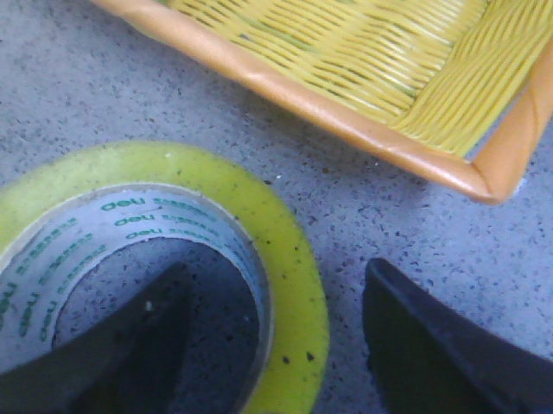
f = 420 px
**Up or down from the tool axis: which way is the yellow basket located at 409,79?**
up

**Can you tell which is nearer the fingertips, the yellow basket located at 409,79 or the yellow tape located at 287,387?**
the yellow tape

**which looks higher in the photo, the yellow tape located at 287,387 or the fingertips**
the fingertips

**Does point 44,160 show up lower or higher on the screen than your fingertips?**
higher

